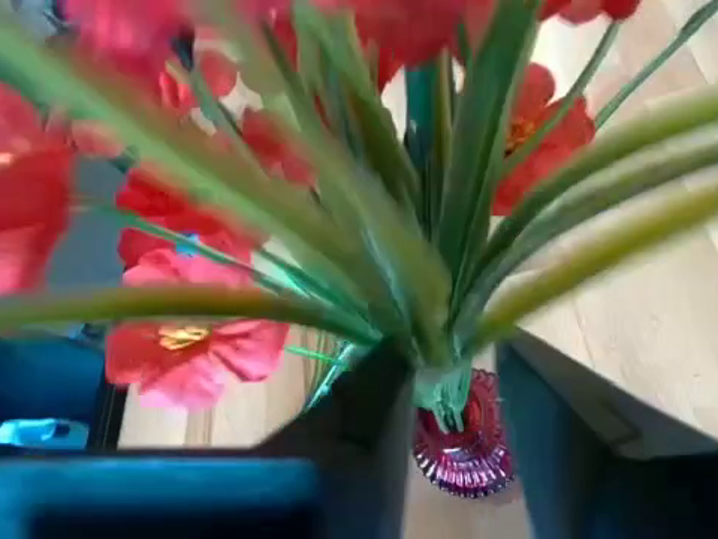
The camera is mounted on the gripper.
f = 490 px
how far behind the spot at pixel <712, 413>, depth-wise, is the spot at pixel <628, 315>? I need it in cm.
4.2 cm
62 cm: is the spot at pixel <584, 355> farther than that from the camera?
no
Distance of the spot at pixel <608, 416> from the lens? I need it in cm.
6.2 cm
Next: the spot at pixel <555, 32> or the spot at pixel <397, 373>, which is closer to the camera?
the spot at pixel <397, 373>
Are the camera and the spot at pixel <627, 412> separated by more than 10 cm?
no
Between the spot at pixel <555, 32> and the spot at pixel <608, 416>, how far is it? I need it in cm.
46.1 cm
